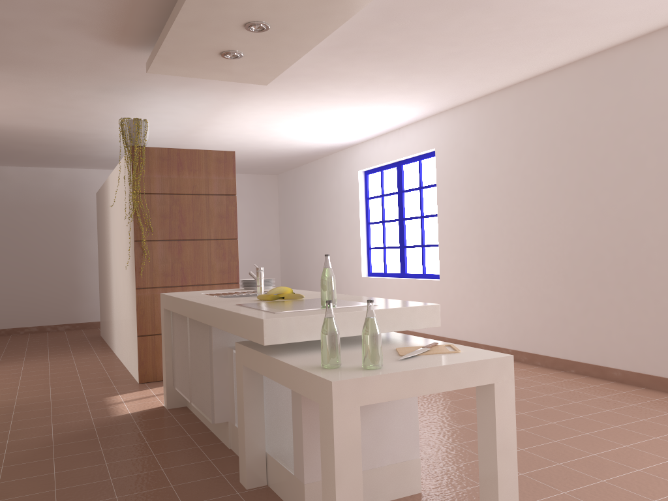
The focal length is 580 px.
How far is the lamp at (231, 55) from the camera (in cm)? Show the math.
Edge pixels: (220, 54), (243, 54)
Actual span ≈ 15.0 cm
Span in pixels = 243 − 220 = 23 px
Depth = focal length × actual span / span in pixels = 580 × 15.0 / 23 = 378.3 cm
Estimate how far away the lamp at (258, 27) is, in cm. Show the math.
Edge pixels: (244, 26), (270, 26)
Actual span ≈ 14.8 cm
Span in pixels = 270 − 244 = 26 px
Depth = focal length × actual span / span in pixels = 580 × 14.8 / 26 = 330.2 cm
